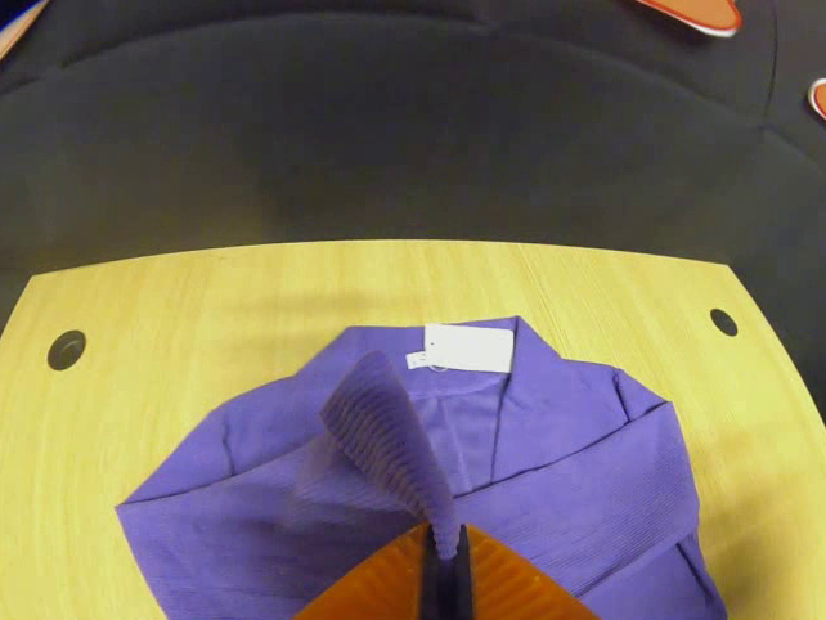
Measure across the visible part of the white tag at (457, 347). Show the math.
Physical size ≈ 9.0 cm
Endpoints: (425, 345), (512, 351)
Size in the image = √((512 - 425)² + (351 - 345)²) = 87 px
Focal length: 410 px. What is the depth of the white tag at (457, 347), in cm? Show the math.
Distance = focal length · physical size / size in the image = 410 · 9.0 / 87 = 42.4 cm
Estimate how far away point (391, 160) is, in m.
0.357
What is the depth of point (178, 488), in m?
0.279
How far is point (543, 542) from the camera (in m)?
0.304
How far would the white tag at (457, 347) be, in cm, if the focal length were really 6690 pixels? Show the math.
Distance = focal length · physical size / size in the image = 6690 · 9.0 / 87 = 692.1 cm
